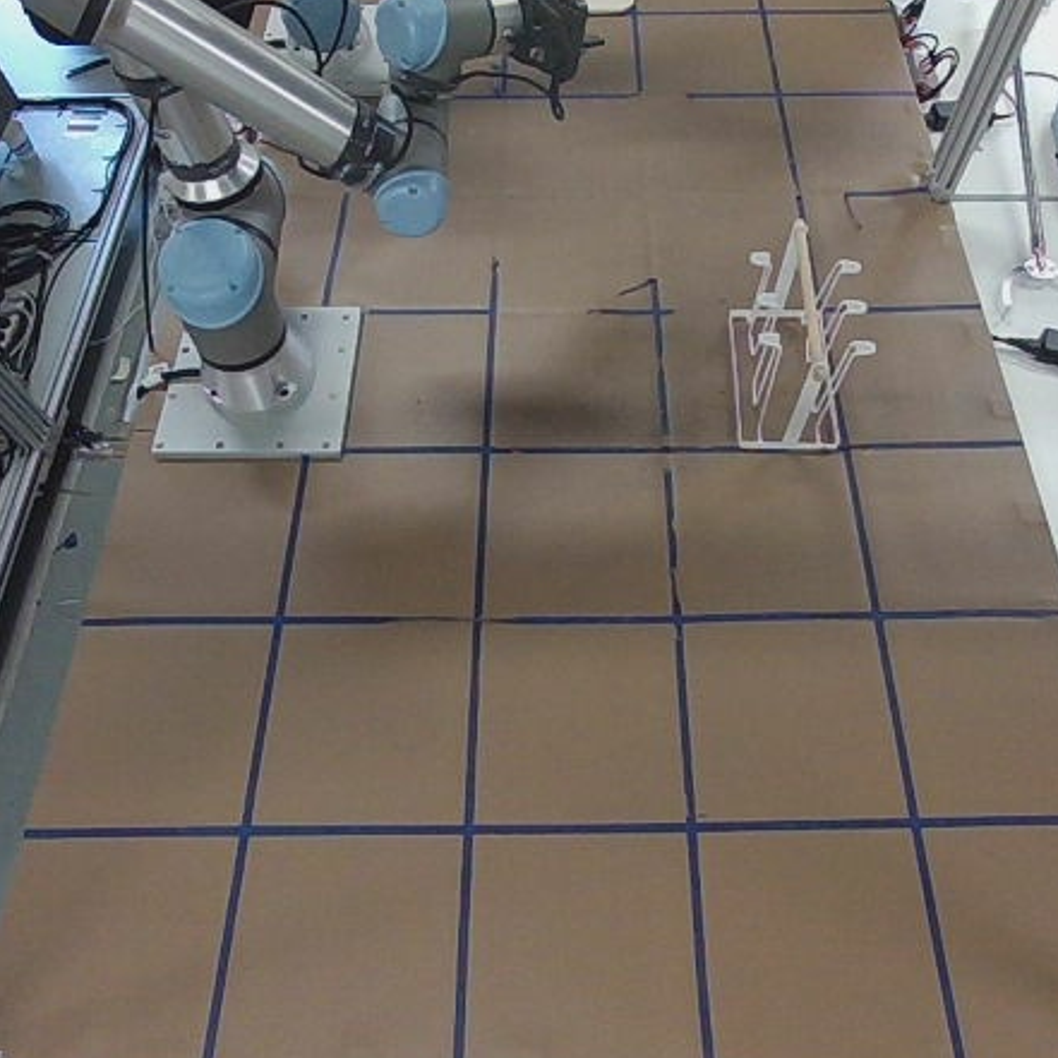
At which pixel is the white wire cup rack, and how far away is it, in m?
(797, 397), 1.074 m
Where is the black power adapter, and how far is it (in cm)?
(1054, 341), 133.3 cm
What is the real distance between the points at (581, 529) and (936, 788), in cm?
49.6
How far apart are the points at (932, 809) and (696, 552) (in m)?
0.381
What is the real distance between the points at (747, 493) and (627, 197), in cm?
55.6
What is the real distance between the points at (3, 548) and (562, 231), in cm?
137.0
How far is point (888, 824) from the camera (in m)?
0.939
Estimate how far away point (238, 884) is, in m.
0.918
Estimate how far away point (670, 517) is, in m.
1.124
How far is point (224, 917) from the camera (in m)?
0.902
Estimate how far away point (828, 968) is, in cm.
87.3
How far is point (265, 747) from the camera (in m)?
0.984
